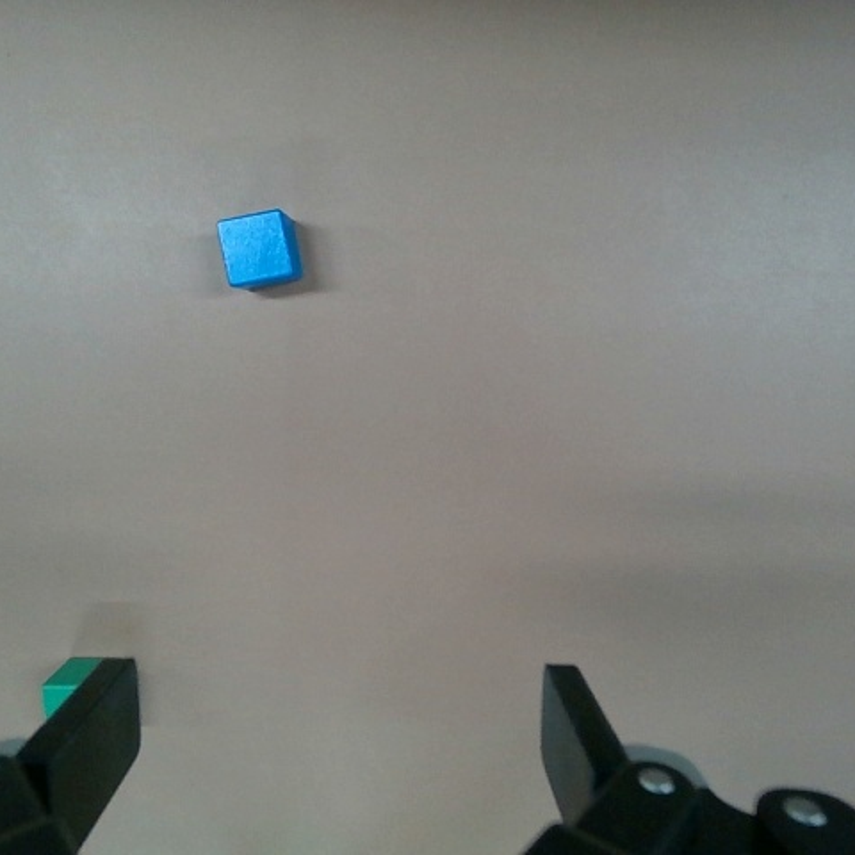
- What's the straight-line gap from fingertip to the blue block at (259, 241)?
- 405mm
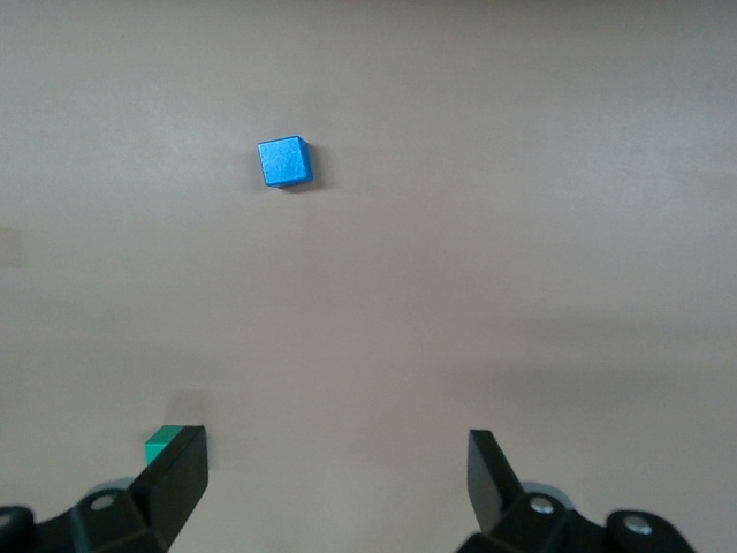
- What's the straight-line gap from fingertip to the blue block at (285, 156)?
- 405mm
